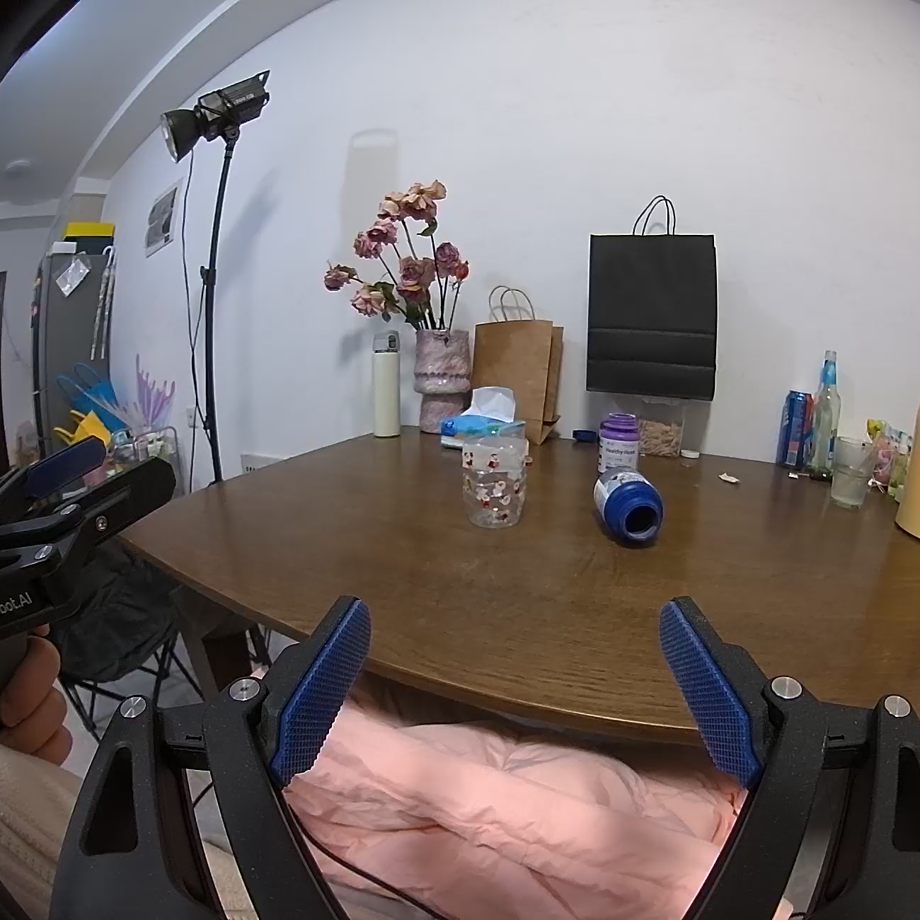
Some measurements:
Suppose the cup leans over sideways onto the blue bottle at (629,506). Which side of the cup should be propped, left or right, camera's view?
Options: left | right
left
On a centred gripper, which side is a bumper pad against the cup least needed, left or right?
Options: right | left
left
